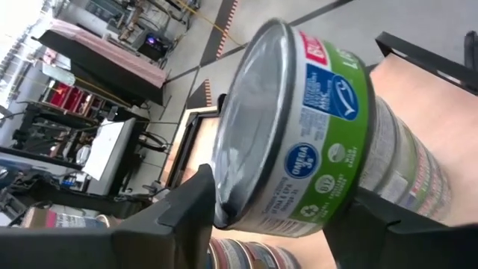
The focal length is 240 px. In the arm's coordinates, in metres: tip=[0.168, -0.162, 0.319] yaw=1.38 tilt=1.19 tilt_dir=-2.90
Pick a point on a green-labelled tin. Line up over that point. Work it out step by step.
Green-labelled tin: pixel (293, 143)
Where the gripper would land: (403, 243)
Gap right in the picture ≈ 0.033 m (measured parallel to the ground, though from here the point appears left of the landing spot)
Gap up in the picture ≈ -0.011 m (measured parallel to the ground, though from here the point appears above the landing spot)
Picture right, in the arm's axes = (cos(yaw), sin(yaw)) = (cos(1.38), sin(1.38)) = (0.190, 0.982)
Picture up, in the arm's axes = (-sin(yaw), cos(yaw)) = (-0.982, 0.190)
Move = gap right * picture right + gap up * picture up = 0.033 * (0.190, 0.982) + (-0.011) * (-0.982, 0.190) = (0.017, 0.030) m
Goal = tip + move = (0.168, -0.162) + (0.017, 0.030) = (0.185, -0.132) m
Length of the move = sqrt(0.017^2 + 0.030^2) = 0.034 m
Lined up before the move (within 0.02 m)? 0.034 >= 0.02, so no
